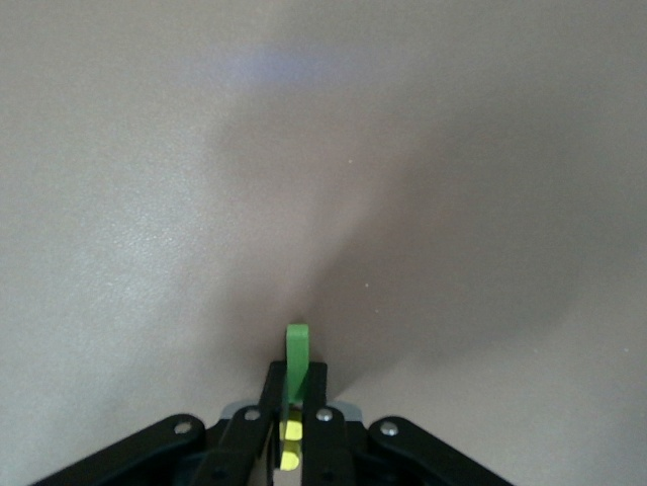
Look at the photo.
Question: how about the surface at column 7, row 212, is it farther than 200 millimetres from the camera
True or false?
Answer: False

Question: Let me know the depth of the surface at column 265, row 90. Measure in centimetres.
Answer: 13.5

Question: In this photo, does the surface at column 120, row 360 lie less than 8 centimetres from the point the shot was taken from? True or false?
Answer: False

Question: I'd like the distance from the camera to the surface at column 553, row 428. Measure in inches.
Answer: 6.6

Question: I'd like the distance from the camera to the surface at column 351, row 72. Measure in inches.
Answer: 5.3

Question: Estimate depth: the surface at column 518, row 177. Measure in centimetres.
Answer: 14.5

